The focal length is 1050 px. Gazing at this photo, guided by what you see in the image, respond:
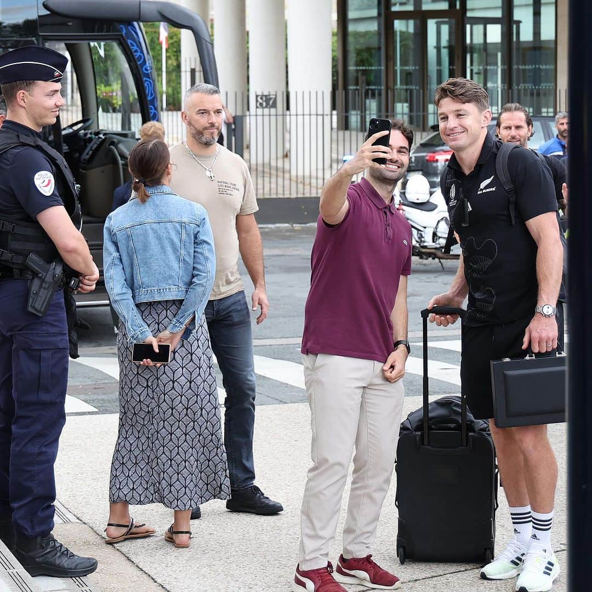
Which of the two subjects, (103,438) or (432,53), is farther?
(432,53)

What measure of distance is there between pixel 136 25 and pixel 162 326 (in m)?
7.05

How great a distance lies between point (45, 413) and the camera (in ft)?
13.8

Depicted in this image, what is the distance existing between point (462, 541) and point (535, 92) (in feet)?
70.7

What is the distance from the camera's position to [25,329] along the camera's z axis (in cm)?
418

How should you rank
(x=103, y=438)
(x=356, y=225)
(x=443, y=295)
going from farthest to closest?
(x=103, y=438), (x=443, y=295), (x=356, y=225)

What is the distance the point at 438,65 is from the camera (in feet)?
98.1

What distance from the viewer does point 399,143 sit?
159 inches

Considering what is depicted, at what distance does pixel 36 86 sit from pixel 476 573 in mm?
2644

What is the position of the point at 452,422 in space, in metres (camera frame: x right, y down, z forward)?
(0.66, 0.53, 4.42)

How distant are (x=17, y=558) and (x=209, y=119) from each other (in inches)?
85.6

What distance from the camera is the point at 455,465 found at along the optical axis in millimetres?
4328

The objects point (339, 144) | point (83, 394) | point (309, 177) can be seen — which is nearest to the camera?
point (83, 394)

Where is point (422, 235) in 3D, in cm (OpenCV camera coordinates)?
(166, -79, 1374)

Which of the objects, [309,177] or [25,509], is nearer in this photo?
[25,509]

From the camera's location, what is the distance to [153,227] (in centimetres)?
458

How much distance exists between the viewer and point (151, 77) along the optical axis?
11219 mm

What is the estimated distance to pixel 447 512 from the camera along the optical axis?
4.34 m

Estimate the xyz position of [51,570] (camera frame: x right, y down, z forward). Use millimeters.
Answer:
(-980, 1103, 4207)

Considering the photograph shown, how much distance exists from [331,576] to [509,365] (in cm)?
107

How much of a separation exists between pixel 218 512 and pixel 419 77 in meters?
26.3

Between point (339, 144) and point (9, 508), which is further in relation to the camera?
point (339, 144)

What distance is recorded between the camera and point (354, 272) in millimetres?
4000
